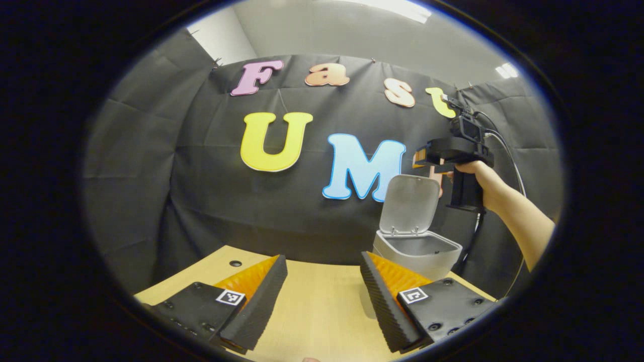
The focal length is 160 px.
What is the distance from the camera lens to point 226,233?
712 mm

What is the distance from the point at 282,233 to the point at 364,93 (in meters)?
0.944

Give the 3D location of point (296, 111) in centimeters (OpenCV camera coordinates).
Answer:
(-11.8, -42.4, 72.6)

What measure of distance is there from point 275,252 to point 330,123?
2.543 ft

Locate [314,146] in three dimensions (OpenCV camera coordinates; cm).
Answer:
(-2.5, -20.6, 72.9)

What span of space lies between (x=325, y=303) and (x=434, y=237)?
44.0cm

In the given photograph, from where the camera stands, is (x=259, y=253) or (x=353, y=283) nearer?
(x=353, y=283)

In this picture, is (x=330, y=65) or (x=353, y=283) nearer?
(x=353, y=283)

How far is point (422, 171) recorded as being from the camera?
2.423 ft

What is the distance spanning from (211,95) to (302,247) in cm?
117.5

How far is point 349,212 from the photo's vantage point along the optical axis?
0.736 meters

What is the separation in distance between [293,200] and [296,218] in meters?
0.095

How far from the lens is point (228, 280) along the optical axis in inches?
3.16

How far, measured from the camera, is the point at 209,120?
70.4 cm

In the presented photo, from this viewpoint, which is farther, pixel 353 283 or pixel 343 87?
pixel 343 87

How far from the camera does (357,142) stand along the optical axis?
731mm

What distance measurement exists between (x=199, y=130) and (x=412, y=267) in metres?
1.155

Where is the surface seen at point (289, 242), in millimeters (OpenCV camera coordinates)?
(-145, 311, 725)

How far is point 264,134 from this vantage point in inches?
28.20

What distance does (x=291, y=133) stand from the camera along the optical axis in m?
0.722

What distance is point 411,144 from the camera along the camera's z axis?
751 millimetres
